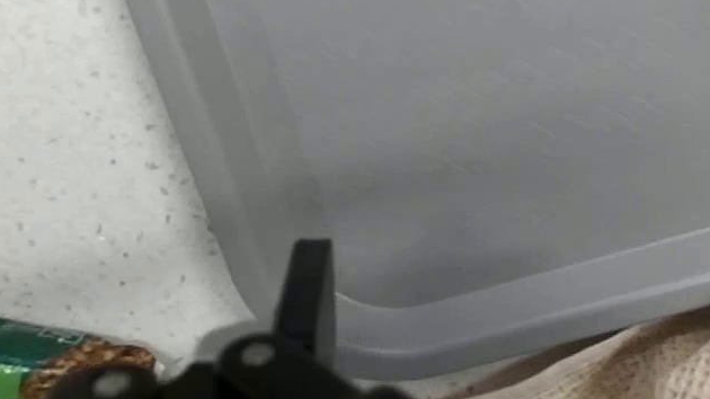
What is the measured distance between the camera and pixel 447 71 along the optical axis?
26.6 cm

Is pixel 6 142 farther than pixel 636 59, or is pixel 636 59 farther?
pixel 6 142

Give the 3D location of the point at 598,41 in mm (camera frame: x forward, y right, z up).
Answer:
(260, 79, 51)

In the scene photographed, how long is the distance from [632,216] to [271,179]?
0.408ft

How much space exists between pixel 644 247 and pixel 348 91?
0.115 metres

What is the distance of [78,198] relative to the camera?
0.948 feet

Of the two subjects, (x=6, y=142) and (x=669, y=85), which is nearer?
(x=669, y=85)

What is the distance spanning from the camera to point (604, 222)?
27.9 centimetres

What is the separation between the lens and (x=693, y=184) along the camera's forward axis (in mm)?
273

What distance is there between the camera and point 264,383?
0.351 feet

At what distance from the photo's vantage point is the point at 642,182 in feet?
0.899

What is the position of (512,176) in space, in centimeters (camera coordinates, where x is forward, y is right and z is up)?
(27.6, 5.3, 0.8)

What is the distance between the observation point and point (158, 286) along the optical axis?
298 millimetres

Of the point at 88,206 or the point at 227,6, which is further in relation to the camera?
the point at 88,206

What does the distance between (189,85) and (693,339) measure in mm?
187

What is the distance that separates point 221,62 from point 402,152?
0.217 ft

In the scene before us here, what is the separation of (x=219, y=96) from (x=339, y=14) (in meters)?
0.047

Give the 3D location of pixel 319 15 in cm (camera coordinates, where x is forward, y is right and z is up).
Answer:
(26.3, -1.1, 5.9)

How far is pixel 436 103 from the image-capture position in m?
0.270

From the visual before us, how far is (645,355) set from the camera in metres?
0.293
